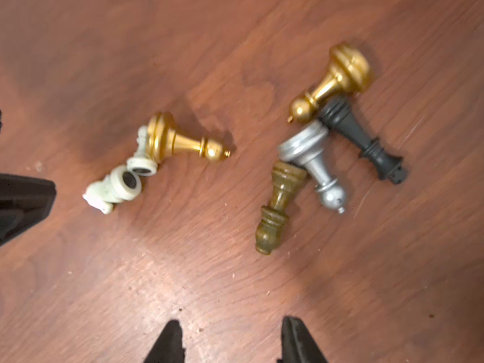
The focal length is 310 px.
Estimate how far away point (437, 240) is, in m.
0.14
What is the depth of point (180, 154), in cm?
17.0
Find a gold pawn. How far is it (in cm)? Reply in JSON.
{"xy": [167, 141], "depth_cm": 15.4}
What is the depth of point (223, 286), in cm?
15.9
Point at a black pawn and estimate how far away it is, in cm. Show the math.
Position in the image: (335, 115)
Edge pixels: (327, 102), (404, 179)
Size in pixels = sqrt((404 - 327)**2 + (179 - 102)**2) = 109 px
Physical size ~ 4.9 cm
Distance = focal length * physical size / size in pixels = 310 * 4.9 / 109 = 13.9 cm
